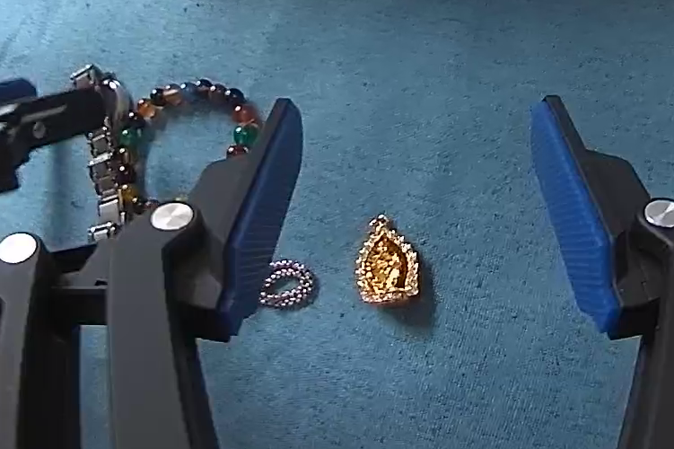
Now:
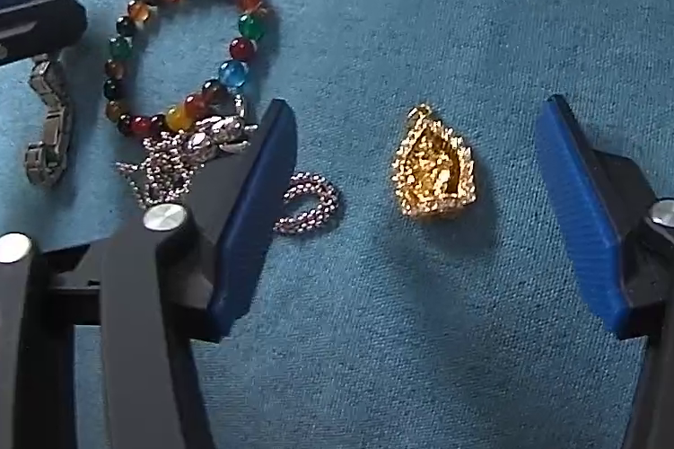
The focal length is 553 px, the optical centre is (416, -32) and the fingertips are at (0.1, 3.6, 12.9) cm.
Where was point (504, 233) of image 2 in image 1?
[441, 318]
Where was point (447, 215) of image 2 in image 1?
[395, 303]
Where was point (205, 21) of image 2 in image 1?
[205, 124]
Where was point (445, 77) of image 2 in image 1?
[401, 194]
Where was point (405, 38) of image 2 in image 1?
[370, 159]
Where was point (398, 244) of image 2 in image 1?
[359, 320]
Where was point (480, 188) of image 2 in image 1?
[423, 284]
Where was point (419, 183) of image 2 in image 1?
[375, 278]
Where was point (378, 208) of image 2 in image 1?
[345, 292]
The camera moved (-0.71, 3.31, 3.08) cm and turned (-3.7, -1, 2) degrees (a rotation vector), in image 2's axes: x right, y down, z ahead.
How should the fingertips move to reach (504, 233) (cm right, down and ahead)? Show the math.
In image 1: (441, 318)
Lens distortion: large, but it has little effect on this depth
With the camera's turn undone = (441, 318) rotated by (3.7, 1, -2) degrees = (461, 269)
Parallax in x = 461 − 504 = -43 px
Pixels from centre = 461 − 416 = 45 px
Depth = (focal length × move right − pixels from centre × move ahead) / parallax = (553 × (-0.71) − 45 × 3.08) / (-43) = (-392.63 − 138.6) / (-43) = -531.23 / (-43) = 12.4 cm
Right of the camera ≈ 2.2 cm
Down from the camera ≈ 6.5 cm
Offset = (right, down, depth) − fingertips = (2.2, 6.5, 12.4) − (0.1, 3.6, 12.9) = (2.1, 2.9, -0.5) cm
Between the fingers? no
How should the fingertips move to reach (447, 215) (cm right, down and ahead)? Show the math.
In image 1: (395, 303)
Lens distortion: too large to triangulate
Depth by eye ≈ 11.8 cm
Right of the camera ≈ 0.7 cm
Down from the camera ≈ 5.7 cm
Offset = (right, down, depth) − fingertips = (0.7, 5.7, 11.8) − (0.1, 3.6, 12.9) = (0.6, 2.1, -1.1) cm
Between the fingers? maybe
